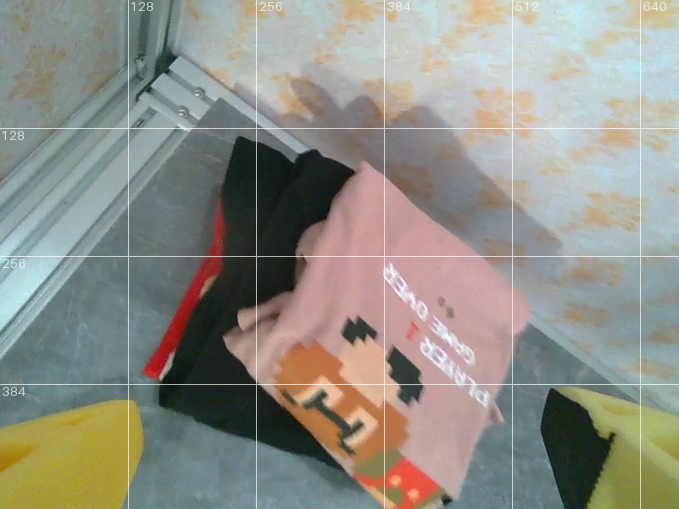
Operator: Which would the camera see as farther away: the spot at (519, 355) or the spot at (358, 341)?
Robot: the spot at (519, 355)
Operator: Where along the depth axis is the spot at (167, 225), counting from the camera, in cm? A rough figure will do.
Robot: 35 centimetres
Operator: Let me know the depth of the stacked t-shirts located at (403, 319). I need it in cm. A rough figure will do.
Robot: 30 centimetres
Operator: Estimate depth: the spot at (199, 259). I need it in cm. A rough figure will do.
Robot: 35 centimetres
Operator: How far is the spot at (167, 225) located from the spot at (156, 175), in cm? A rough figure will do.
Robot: 5 centimetres
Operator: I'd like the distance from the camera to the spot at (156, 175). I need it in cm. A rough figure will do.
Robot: 36 centimetres
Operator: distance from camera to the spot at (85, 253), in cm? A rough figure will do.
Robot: 32 centimetres
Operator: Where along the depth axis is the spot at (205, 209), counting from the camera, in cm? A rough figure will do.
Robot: 37 centimetres
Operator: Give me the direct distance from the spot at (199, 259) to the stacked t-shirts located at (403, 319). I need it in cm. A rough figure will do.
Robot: 18 centimetres
